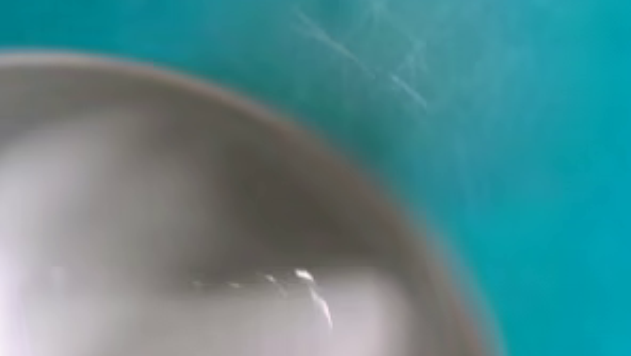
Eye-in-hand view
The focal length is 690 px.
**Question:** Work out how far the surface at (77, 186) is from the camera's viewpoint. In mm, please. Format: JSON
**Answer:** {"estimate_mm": 155}

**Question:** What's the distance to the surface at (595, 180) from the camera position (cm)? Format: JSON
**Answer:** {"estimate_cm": 16.1}

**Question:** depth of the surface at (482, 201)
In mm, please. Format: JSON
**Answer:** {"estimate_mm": 161}

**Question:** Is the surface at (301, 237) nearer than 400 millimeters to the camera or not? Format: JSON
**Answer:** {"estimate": true}

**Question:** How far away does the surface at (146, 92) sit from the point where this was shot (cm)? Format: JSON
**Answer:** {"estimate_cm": 15.4}

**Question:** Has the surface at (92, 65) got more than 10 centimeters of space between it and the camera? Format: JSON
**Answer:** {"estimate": true}

